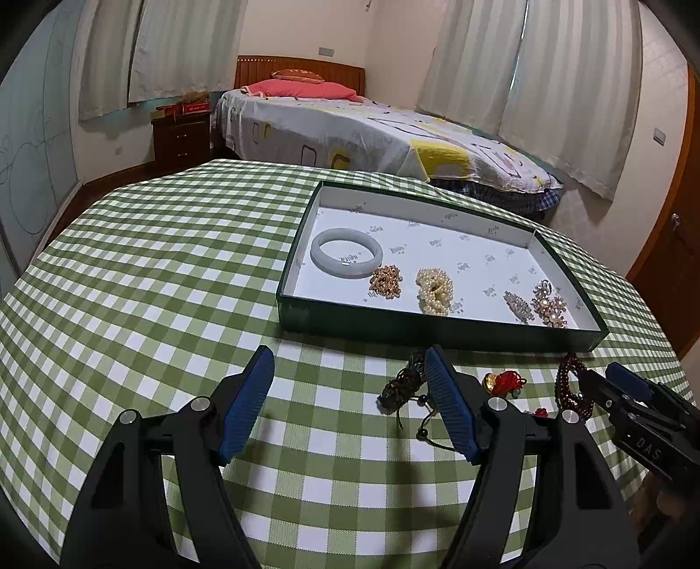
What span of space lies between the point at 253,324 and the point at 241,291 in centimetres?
3.6

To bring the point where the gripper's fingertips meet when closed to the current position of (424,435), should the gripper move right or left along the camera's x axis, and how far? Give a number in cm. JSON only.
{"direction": "right", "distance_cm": 4.4}

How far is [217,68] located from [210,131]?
56.5 centimetres

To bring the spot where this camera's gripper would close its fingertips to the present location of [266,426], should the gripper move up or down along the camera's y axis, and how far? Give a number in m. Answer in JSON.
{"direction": "down", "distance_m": 0.045}

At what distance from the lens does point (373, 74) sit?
7.115 ft

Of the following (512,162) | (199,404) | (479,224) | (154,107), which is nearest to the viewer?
(199,404)

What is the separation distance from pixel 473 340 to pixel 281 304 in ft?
0.453

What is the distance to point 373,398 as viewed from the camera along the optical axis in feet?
0.505

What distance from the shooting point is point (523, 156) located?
127.2cm

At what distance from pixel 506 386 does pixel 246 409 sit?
0.544ft

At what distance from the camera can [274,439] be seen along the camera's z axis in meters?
0.124

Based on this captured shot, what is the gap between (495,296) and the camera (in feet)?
0.818

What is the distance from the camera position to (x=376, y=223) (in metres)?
0.320

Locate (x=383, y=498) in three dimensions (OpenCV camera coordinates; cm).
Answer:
(1.7, 11.2, 10.6)

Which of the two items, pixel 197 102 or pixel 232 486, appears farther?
pixel 197 102

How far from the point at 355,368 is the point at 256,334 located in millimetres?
71

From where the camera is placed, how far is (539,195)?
110.7cm

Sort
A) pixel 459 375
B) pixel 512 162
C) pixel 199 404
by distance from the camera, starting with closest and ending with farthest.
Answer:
1. pixel 199 404
2. pixel 459 375
3. pixel 512 162

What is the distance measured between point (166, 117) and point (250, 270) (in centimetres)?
194.6

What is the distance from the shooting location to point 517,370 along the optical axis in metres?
0.182

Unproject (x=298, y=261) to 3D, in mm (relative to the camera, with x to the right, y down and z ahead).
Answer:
(-43, -18, 222)

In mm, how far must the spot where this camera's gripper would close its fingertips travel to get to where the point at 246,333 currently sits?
83

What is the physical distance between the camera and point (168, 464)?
0.095 meters

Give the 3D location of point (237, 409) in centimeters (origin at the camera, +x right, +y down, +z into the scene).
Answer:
(-3.3, 3.7, 6.8)

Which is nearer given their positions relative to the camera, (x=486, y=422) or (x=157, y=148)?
(x=486, y=422)

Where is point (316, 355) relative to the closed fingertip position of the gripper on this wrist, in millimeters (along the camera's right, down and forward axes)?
(-22, 13, 41)

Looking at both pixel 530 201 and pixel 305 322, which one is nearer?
pixel 305 322
